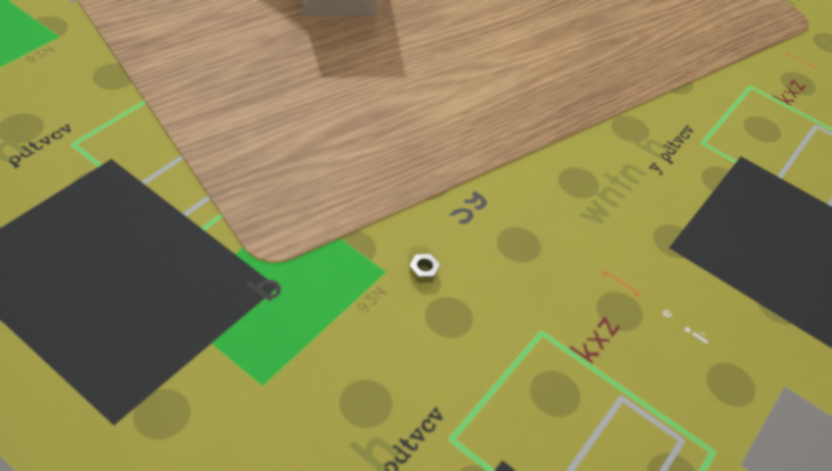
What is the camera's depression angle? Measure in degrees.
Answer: about 50 deg
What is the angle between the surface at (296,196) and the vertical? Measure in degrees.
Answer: about 90 deg
